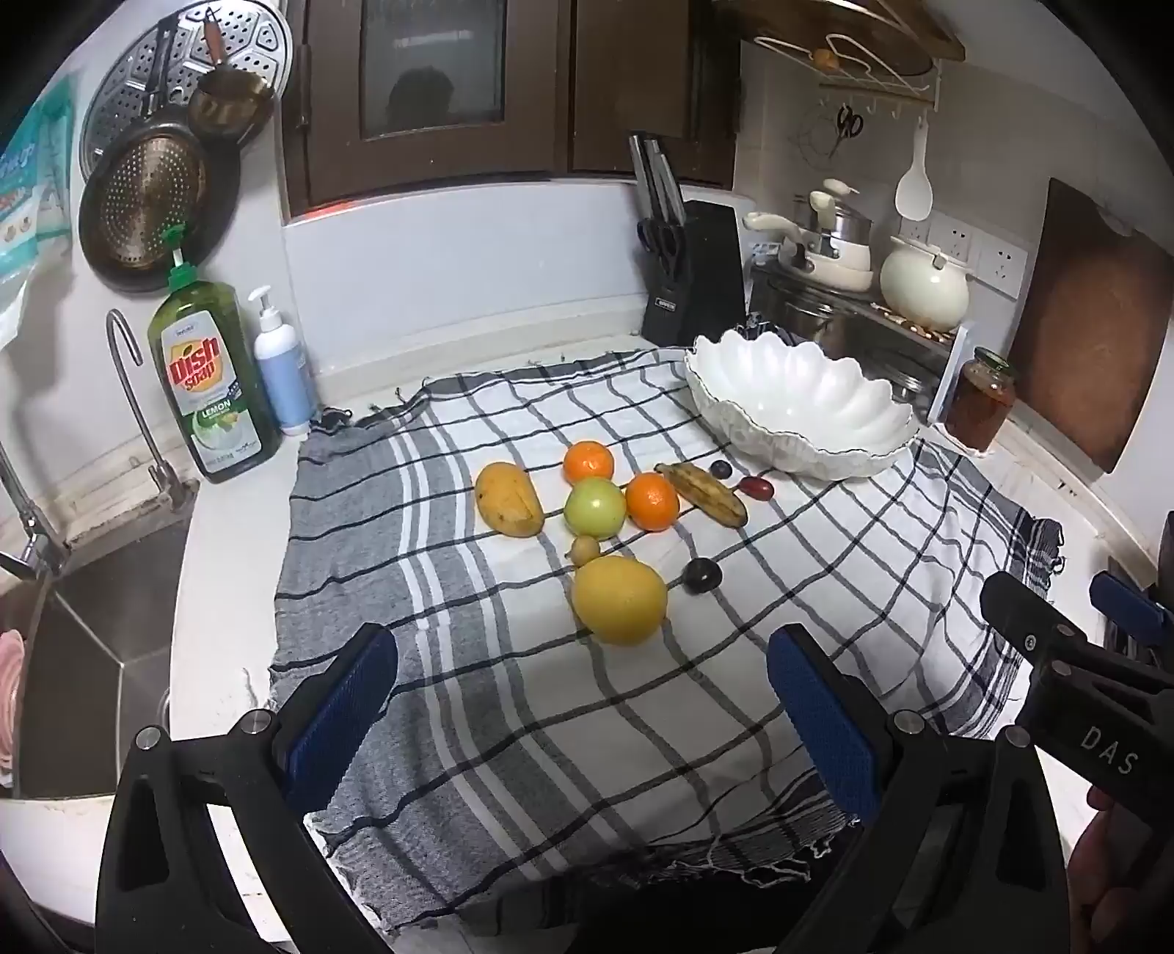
1. With zero at the image's left edge, would a horizontal ruler reading at the banana near (690, 481) exceed one at the big green bottle near (221, 422)?
yes
2. To swap the places of the orange near (654, 505) and the big green bottle near (221, 422), which way in the image must the orange near (654, 505) move, left or right?
left
